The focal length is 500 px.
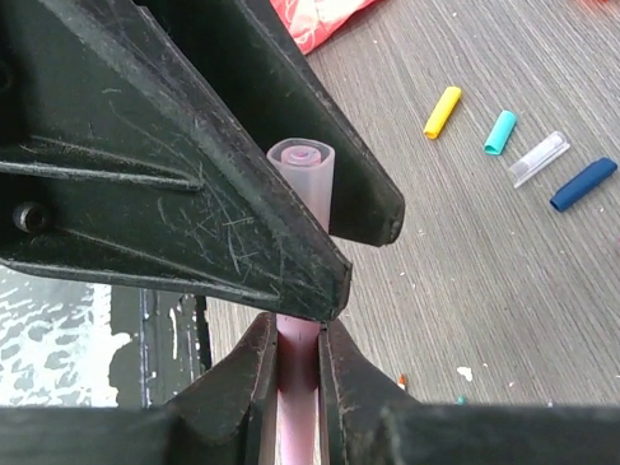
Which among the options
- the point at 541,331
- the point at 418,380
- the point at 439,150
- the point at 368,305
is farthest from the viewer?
the point at 439,150

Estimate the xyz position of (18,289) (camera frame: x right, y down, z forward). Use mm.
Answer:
(-349, 69, 589)

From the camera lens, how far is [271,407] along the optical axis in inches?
3.95

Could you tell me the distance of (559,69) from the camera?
36.8 cm

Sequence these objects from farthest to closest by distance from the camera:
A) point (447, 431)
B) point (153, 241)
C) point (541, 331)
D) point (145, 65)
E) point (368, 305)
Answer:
point (368, 305) > point (541, 331) > point (153, 241) > point (145, 65) > point (447, 431)

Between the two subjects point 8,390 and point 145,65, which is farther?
point 8,390

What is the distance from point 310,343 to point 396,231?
35mm

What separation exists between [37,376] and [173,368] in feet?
0.613

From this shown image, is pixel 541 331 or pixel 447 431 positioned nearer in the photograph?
pixel 447 431

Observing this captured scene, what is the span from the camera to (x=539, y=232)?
32.2cm

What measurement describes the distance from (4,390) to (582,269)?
0.558m

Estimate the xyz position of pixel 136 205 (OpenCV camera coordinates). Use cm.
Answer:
(-3.6, -0.5, 10.4)

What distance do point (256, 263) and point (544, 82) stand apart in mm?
346

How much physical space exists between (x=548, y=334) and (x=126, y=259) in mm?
263

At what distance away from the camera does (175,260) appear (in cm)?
10.7

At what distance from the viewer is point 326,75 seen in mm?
489

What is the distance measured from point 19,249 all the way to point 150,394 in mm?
344

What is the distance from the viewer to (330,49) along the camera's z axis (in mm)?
502

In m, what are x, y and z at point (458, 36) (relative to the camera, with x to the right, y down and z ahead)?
(0.125, -0.164, 0.429)

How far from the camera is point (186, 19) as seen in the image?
0.408ft

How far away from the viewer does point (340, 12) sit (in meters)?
0.484

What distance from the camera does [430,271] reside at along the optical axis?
1.136 feet

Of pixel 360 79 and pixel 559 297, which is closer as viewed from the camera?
pixel 559 297
